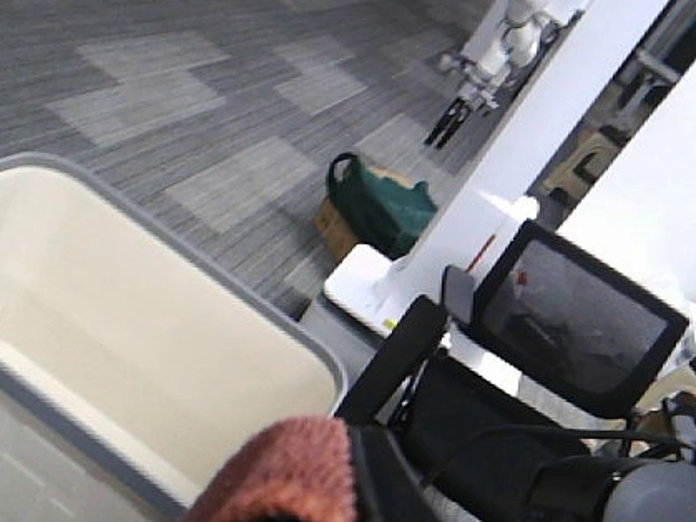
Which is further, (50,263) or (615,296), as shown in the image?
(615,296)

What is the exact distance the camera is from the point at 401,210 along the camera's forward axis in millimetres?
2826

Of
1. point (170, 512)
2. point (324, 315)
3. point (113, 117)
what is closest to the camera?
point (170, 512)

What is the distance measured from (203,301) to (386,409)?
0.981 m

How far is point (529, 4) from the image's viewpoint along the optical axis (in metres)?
1.920

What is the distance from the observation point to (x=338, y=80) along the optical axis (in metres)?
4.533

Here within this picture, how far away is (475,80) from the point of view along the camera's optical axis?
2165 mm

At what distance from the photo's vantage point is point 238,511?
9.0 cm

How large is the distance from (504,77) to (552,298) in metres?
0.618

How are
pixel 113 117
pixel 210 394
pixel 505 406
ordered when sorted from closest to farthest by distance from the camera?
pixel 210 394
pixel 505 406
pixel 113 117

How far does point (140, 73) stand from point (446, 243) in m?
1.745

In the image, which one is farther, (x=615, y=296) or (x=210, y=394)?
(x=615, y=296)

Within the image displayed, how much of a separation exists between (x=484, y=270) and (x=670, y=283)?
1.975 metres

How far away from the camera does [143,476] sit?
0.522m

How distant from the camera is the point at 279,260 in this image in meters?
2.810

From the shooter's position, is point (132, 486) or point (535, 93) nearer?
point (132, 486)

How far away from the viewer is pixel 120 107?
3.060 meters

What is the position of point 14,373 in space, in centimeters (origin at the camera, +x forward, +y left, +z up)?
(53.6, 21.9, -7.4)

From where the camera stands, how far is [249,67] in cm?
402.8

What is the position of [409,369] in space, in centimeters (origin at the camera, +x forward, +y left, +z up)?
(155.9, -11.7, -20.8)

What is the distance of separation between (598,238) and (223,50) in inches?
78.81

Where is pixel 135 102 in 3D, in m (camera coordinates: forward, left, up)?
(3.144, 0.814, 0.607)

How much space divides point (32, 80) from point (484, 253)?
1.730 m
